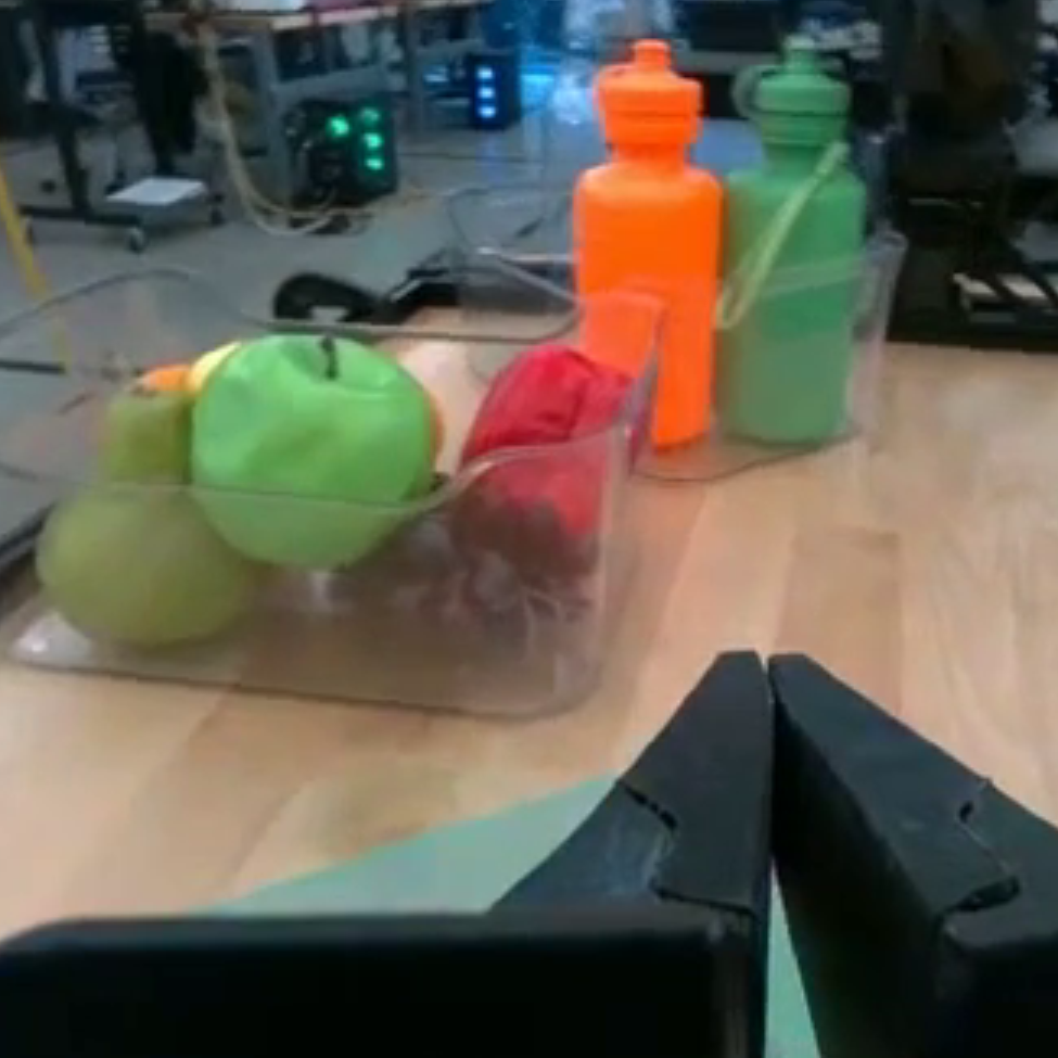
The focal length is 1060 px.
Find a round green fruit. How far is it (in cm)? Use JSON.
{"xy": [148, 581], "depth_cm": 34.5}
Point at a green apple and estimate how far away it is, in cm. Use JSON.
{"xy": [314, 411], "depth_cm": 32.4}
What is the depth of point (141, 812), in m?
0.316
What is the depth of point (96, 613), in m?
0.355
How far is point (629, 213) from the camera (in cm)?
49.3
